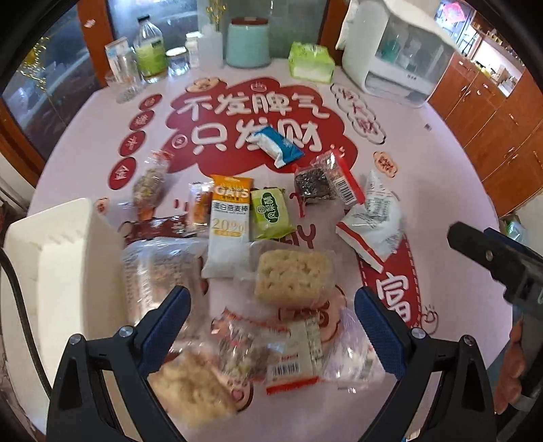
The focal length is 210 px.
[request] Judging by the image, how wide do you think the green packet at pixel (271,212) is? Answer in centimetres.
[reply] 4.1 centimetres
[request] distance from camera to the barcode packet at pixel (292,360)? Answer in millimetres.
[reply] 180 millimetres
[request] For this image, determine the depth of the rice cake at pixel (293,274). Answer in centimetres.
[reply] 19.8 centimetres
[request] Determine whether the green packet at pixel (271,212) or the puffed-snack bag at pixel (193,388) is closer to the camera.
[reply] the puffed-snack bag
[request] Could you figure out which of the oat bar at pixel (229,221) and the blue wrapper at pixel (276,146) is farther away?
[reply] the blue wrapper
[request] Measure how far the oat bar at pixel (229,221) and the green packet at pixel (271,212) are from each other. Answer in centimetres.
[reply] 4.9 centimetres
